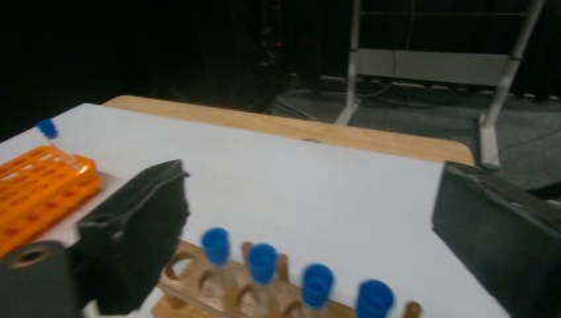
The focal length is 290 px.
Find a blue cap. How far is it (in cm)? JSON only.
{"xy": [262, 259], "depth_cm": 15.1}
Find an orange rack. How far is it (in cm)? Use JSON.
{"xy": [45, 186], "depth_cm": 34.9}
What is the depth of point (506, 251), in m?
0.06
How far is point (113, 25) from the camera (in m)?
1.43
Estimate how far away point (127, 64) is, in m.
1.55
